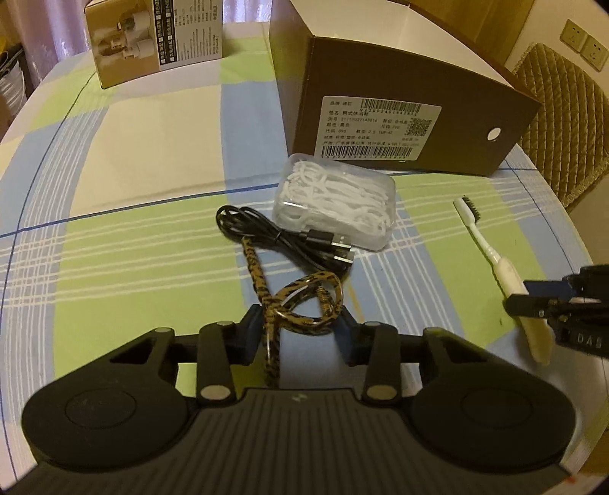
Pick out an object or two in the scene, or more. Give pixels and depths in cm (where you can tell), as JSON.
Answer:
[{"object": "small printed carton", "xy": [152, 38], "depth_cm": 26.1}, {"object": "leopard-print strap", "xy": [305, 301], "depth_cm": 17.4}, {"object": "brown cardboard box", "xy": [400, 114], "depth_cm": 19.7}, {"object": "quilted chair", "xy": [560, 114]}, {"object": "coiled black USB cable", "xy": [289, 240]}]

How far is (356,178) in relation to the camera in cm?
20.6

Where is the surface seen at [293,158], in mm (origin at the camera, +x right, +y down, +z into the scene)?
(-5, -64, 210)

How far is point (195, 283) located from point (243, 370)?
6.5 centimetres

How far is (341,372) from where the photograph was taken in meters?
0.159

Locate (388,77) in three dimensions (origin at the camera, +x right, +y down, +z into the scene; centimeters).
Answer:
(6.1, -11.5, 16.6)

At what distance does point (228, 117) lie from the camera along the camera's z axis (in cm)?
26.7

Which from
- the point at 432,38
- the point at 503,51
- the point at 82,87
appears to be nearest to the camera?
the point at 82,87

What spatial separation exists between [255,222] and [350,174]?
0.259 ft

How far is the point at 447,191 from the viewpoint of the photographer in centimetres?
25.5

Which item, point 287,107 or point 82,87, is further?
point 82,87

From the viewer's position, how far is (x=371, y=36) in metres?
0.411

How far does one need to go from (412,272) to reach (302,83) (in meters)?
0.157

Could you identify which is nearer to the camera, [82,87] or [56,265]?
[56,265]

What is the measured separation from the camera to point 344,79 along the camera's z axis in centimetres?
16.7

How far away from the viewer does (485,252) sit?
0.219 meters

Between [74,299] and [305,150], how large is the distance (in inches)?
8.47

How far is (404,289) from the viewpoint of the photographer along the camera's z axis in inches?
7.62
